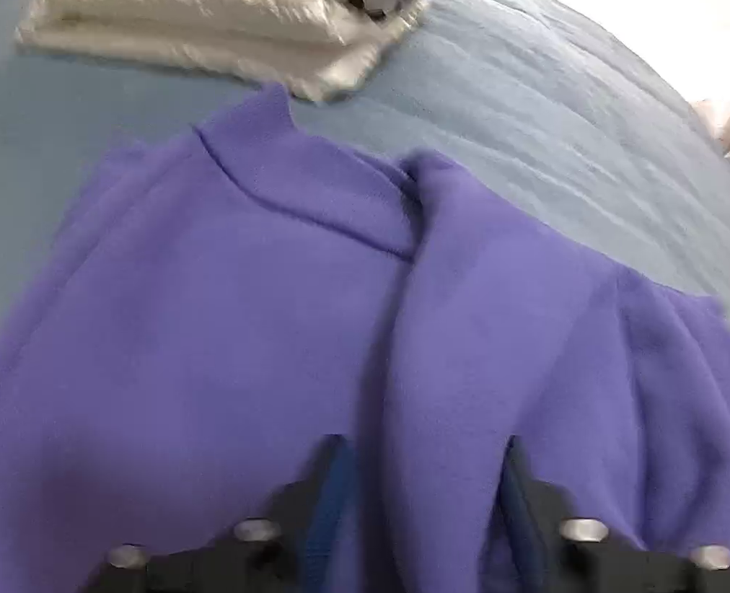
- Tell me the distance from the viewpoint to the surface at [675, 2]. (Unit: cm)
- I'd say 89.8 cm.
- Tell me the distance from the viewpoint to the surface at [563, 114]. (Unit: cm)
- I'd say 47.2 cm.
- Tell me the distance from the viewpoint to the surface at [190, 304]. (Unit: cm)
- I'd say 15.2 cm.
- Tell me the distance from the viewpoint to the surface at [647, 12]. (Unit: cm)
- I'd say 97.2 cm.
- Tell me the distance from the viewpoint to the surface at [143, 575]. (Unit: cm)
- I'd say 6.4 cm.
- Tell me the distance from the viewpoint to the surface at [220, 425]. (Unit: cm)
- I'd say 12.8 cm.
